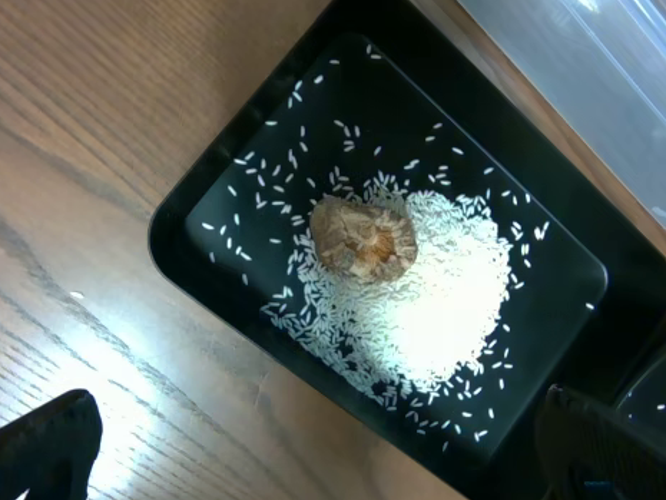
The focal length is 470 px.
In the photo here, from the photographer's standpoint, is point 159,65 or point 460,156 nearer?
point 159,65

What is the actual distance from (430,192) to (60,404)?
0.792ft

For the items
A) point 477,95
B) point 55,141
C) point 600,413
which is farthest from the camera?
point 477,95

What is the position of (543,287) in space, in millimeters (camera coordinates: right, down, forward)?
(140, 25, 313)

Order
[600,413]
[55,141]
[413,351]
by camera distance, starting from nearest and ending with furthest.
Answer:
[600,413] < [55,141] < [413,351]

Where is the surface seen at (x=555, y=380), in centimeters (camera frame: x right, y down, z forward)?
(15.0, 8.8, 31.7)

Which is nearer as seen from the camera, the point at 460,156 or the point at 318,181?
the point at 318,181

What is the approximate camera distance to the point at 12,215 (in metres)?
0.235

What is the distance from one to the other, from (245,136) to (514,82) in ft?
0.590

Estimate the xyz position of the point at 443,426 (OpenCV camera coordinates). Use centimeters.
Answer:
(7.0, 11.2, 29.8)

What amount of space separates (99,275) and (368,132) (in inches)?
6.76

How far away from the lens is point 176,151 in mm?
254

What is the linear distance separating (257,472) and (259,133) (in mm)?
196

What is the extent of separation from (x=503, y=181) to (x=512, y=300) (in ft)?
0.254

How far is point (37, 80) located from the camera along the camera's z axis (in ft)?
0.773

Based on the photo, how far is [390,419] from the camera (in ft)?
0.944

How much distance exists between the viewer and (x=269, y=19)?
263 millimetres

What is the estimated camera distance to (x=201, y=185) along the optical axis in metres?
0.247

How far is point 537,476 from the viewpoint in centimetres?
28.0

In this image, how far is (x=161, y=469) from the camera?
25.9 centimetres

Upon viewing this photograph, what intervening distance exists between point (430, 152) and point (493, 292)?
0.324 ft

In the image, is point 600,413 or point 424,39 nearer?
point 600,413

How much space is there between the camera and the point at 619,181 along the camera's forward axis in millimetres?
328
